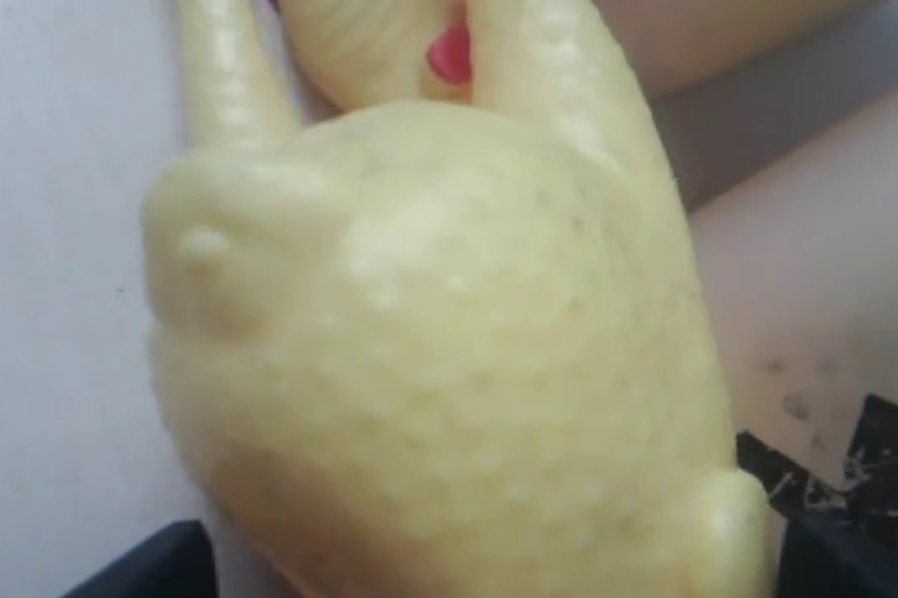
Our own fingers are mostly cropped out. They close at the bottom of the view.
* **wrist-cam end effector alignment to the chicken at pixel (440, 385):** 0.6 cm to the left; 3.8 cm up.
